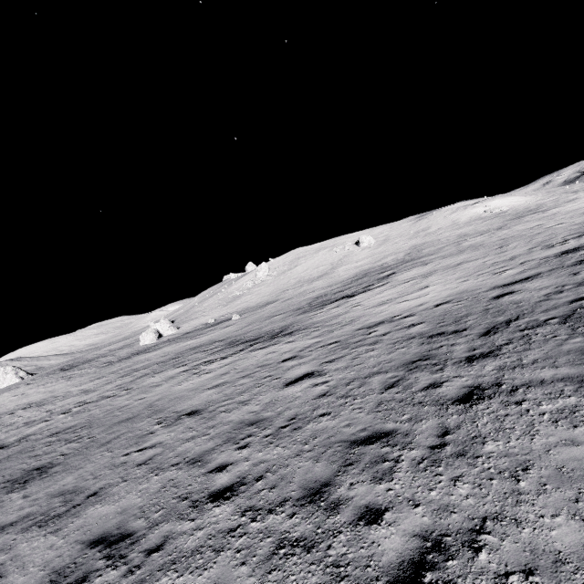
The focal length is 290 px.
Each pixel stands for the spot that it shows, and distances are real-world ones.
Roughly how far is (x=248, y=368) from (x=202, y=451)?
22.5 feet

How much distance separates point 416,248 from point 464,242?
8720 mm

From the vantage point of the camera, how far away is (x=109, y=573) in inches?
203

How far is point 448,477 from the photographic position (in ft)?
15.6

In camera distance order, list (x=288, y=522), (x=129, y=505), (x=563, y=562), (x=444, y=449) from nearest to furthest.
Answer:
(x=563, y=562) < (x=288, y=522) < (x=444, y=449) < (x=129, y=505)

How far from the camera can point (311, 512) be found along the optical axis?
16.4 ft

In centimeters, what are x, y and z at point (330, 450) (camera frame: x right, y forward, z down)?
(86, 646, 350)

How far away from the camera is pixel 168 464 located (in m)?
8.32

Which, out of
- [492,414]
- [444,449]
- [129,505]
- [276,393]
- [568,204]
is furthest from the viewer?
[568,204]

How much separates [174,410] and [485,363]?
11.9m

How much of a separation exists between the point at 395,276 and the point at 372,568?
2660 cm

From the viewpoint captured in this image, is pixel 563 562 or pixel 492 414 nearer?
pixel 563 562

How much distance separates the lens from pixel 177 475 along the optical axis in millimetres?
7551

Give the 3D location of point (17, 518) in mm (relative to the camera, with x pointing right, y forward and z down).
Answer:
(-7652, 8148, 6328)

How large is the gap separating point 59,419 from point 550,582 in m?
23.5

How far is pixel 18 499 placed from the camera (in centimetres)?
934

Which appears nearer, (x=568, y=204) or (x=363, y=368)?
(x=363, y=368)

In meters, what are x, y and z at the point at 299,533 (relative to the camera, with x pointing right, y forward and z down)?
(0.12, 4.66, 3.86)

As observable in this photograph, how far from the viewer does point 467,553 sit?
3590mm

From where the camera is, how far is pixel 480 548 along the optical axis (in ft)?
11.8

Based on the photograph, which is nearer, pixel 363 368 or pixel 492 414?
pixel 492 414

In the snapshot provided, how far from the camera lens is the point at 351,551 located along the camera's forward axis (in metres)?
4.09

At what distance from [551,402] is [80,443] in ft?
54.0
